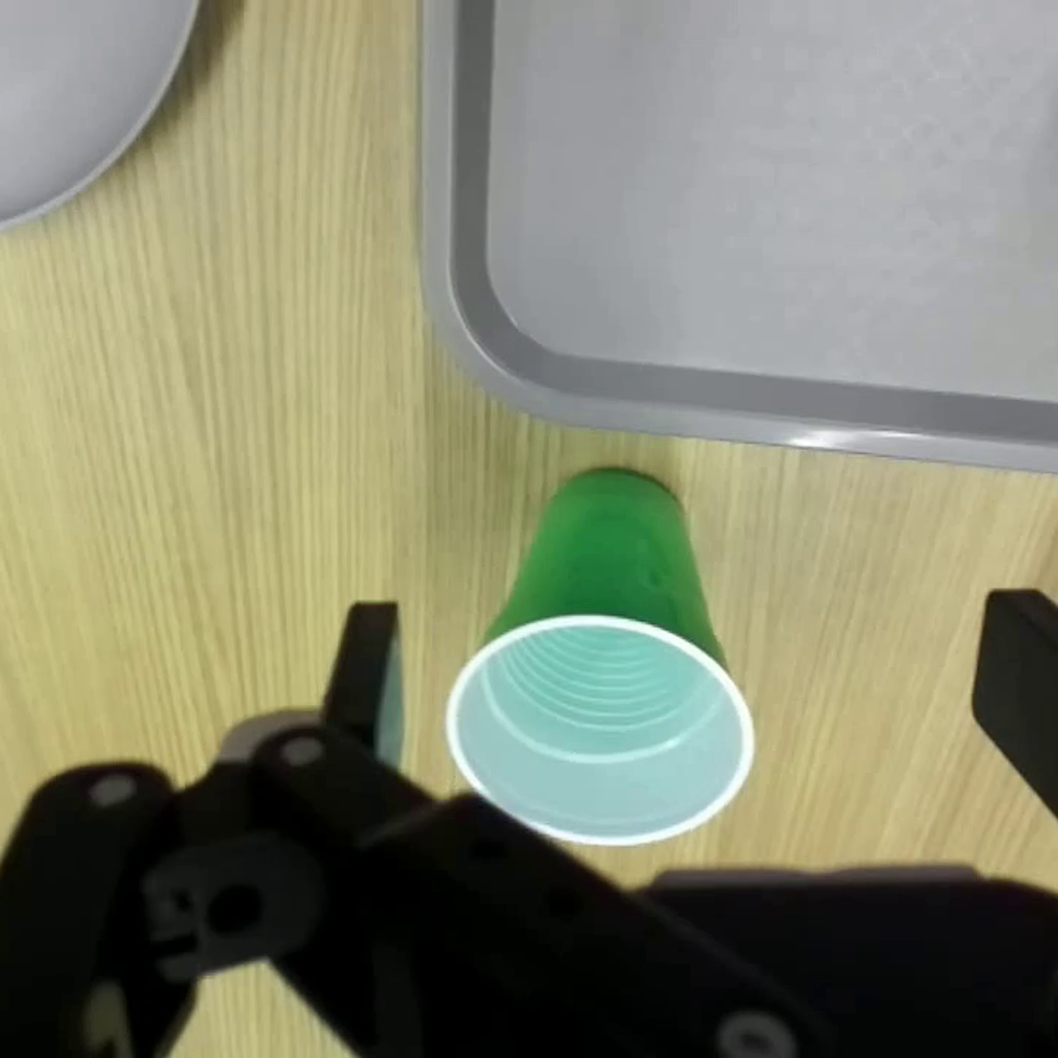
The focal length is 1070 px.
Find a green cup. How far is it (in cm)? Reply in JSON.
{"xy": [600, 725], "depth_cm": 38.2}
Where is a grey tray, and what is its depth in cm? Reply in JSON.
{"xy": [822, 225], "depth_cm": 35.0}
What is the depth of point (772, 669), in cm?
44.9
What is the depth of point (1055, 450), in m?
0.364
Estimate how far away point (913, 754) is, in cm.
46.2
